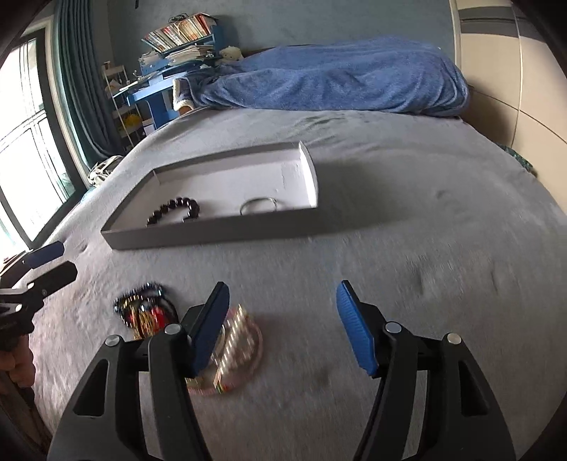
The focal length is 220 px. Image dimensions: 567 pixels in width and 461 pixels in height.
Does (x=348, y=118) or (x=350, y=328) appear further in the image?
(x=348, y=118)

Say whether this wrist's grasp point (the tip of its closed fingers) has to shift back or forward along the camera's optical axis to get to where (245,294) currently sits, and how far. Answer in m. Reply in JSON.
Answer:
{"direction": "forward", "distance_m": 0.056}

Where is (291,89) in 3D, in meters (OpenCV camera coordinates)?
(0.043, -0.603, 0.779)

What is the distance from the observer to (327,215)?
0.253 m

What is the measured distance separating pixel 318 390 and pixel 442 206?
27.1 cm

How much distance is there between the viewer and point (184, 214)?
0.288m

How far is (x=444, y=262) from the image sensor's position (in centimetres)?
17.7

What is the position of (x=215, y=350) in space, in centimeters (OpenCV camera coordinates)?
(-5.0, 9.0, 14.5)

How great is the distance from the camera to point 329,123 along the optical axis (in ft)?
1.791

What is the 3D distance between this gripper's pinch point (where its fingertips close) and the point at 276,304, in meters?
0.051

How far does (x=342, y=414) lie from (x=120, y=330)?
0.691 ft

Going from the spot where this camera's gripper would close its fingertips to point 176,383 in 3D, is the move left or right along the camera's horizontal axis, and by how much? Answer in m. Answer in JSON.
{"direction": "left", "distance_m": 0.031}

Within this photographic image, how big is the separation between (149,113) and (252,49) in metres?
1.159

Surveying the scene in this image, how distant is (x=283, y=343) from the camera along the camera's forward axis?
14.8 cm

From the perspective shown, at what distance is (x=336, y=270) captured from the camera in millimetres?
193

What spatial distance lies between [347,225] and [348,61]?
3.122 ft

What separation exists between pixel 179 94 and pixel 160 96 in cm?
106.8

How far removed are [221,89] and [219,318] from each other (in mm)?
1056

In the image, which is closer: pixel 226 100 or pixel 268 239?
pixel 268 239

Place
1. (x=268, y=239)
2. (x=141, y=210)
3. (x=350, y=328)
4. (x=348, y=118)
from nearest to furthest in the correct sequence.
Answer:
(x=350, y=328) < (x=268, y=239) < (x=141, y=210) < (x=348, y=118)

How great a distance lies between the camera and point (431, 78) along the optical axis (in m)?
0.534

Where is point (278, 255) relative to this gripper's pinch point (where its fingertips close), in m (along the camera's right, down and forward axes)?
(-0.003, -0.015, 0.087)

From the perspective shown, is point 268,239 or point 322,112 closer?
point 268,239

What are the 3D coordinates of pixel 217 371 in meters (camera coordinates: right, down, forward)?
(-0.046, 0.101, 0.132)

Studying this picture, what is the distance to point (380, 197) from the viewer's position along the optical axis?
0.881 ft

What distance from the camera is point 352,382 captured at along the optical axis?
118 mm

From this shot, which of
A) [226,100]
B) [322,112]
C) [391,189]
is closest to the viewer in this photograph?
[391,189]
